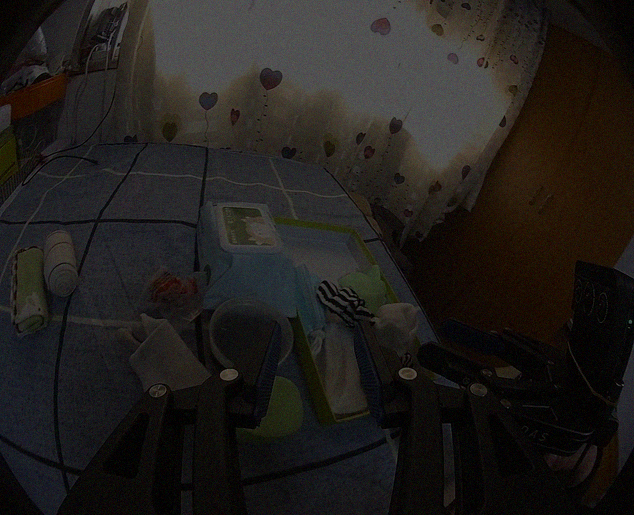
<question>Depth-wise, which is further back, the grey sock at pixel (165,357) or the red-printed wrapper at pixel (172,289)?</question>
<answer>The red-printed wrapper.</answer>
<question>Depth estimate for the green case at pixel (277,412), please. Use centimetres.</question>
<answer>Approximately 14.8cm.</answer>
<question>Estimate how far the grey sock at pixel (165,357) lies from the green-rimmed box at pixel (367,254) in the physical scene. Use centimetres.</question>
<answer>Approximately 32.3cm.</answer>
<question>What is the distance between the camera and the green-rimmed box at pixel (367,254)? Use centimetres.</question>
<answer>Approximately 38.9cm.</answer>
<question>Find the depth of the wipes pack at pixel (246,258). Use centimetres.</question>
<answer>Approximately 22.4cm.</answer>
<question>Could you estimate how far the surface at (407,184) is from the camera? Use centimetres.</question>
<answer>Approximately 91.3cm.</answer>
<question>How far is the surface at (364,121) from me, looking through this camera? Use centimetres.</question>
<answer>Approximately 62.7cm.</answer>
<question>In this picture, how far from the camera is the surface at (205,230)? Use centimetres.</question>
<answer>Approximately 26.7cm.</answer>
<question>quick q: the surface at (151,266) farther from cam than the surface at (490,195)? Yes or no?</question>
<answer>No.</answer>
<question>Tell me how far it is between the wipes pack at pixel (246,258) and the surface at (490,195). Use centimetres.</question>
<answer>Approximately 102.3cm.</answer>
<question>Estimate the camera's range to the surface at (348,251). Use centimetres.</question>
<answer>Approximately 42.3cm.</answer>
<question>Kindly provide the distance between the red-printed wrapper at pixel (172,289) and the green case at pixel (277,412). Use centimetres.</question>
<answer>Approximately 15.2cm.</answer>
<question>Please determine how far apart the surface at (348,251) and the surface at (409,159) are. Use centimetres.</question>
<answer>Approximately 65.5cm.</answer>
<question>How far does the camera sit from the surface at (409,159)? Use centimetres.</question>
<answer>Approximately 84.0cm.</answer>
